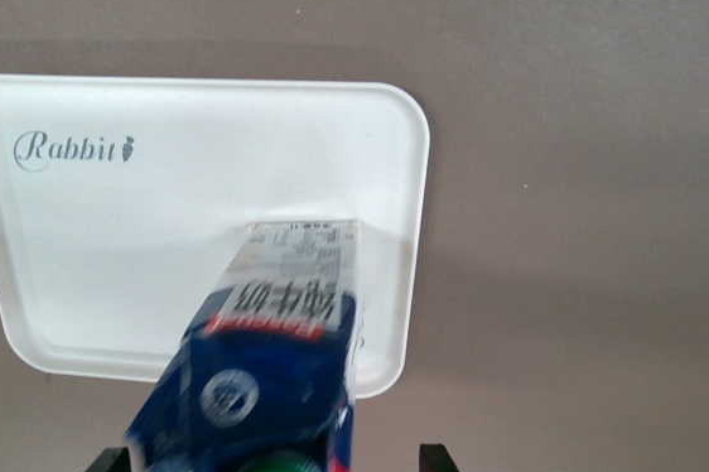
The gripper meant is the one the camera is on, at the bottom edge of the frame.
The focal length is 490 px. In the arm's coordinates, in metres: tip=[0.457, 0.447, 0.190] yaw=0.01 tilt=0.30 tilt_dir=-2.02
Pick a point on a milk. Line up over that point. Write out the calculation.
Milk: at (281, 351)
Going straight down, the gripper lands at: (276, 453)
Gap right in the image ≈ -0.001 m
Gap up in the image ≈ 0.027 m
Image right, in the arm's axes = (cos(yaw), sin(yaw)) = (cos(0.01), sin(0.01)) = (1.000, 0.010)
Image up, in the arm's axes = (-sin(yaw), cos(yaw)) = (-0.010, 1.000)
Move = gap right × image right + gap up × image up = -0.001 × (1.000, 0.010) + 0.027 × (-0.010, 1.000) = (-0.001, 0.027) m
New position = tip + move = (0.457, 0.447) + (-0.001, 0.027) = (0.456, 0.474) m
Length of the move = √((-0.001)² + 0.027²) = 0.027 m
Lined up before the move (within 0.02 m)? 0.027 ≥ 0.02, so no
